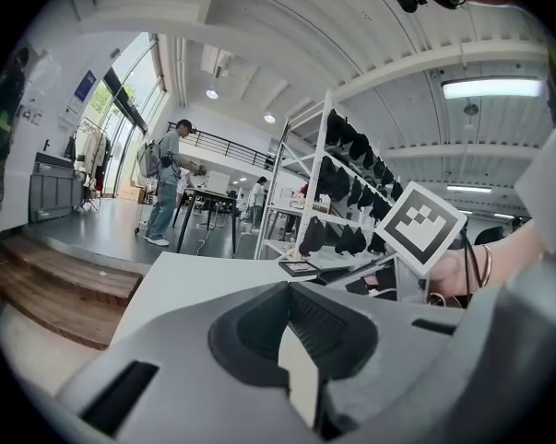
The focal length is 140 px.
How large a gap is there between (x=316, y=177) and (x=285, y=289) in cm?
84.3

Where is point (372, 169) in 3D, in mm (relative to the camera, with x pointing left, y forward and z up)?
(-1052, 1306, 591)

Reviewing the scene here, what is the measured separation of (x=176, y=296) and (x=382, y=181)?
199.9cm

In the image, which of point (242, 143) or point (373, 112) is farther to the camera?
point (242, 143)

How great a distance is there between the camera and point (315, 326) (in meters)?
0.076

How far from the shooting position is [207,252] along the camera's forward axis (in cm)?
160.2

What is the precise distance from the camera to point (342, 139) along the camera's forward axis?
0.897 meters

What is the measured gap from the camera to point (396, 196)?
169.8 centimetres

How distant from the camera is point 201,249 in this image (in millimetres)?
1652

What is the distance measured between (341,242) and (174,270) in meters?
1.062

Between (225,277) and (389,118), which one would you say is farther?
(389,118)

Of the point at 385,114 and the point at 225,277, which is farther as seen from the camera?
the point at 385,114

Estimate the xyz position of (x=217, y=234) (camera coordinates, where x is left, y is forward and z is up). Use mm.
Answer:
(1154, 2532, -241)

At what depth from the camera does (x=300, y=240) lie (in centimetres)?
84.9

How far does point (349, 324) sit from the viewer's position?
0.057 m

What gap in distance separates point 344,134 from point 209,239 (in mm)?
2220

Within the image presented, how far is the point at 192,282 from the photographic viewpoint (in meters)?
0.298
